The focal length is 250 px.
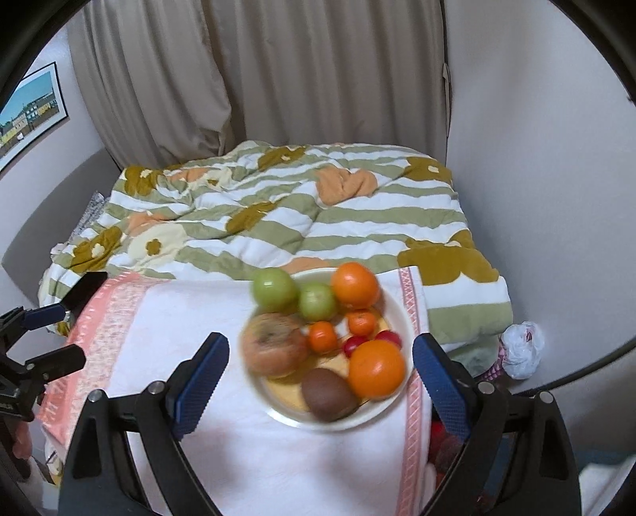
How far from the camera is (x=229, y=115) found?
998 mm

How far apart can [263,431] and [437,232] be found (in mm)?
641

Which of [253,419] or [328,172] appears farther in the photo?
[328,172]

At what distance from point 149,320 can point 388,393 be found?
1.263ft

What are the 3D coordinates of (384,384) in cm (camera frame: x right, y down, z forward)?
(5.8, 10.1, 19.6)

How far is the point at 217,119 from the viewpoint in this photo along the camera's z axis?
3.298 ft

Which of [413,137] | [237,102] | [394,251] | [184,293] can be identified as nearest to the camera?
[184,293]

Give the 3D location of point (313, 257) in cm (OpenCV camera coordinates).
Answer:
(-1.4, -3.5, 61.7)

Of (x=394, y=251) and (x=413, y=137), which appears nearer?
(x=394, y=251)

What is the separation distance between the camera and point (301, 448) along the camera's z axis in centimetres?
21.1

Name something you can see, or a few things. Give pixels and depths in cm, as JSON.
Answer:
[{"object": "large orange", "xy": [355, 285], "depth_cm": 26.1}, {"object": "brown kiwi", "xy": [329, 394], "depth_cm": 20.8}, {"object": "white round plate", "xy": [398, 306], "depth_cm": 27.7}]

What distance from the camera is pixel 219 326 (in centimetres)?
32.4

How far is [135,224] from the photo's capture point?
83.0 cm

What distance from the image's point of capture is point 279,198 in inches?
32.62

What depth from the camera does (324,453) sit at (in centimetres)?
20.5

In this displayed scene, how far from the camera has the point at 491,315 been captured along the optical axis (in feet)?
1.253

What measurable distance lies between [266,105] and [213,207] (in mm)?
698

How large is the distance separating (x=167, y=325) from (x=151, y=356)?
2.31 inches
